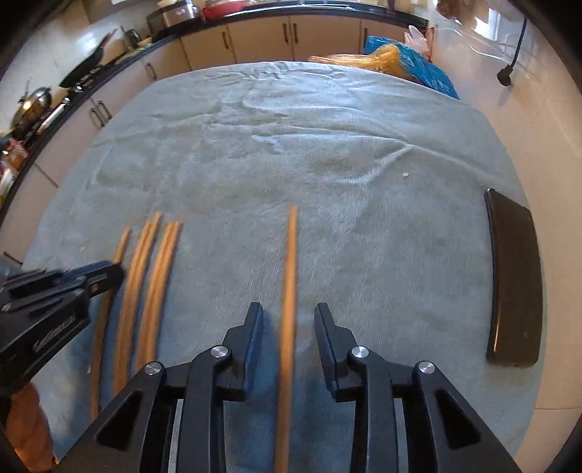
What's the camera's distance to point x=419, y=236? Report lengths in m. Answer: 0.141 meters
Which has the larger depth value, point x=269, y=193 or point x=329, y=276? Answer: point x=269, y=193
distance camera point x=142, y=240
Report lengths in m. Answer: 0.157 meters
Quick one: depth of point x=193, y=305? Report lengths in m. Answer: 0.135 meters
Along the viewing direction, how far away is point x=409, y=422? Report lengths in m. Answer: 0.055 meters
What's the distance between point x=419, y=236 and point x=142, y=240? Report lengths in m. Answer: 0.216 meters
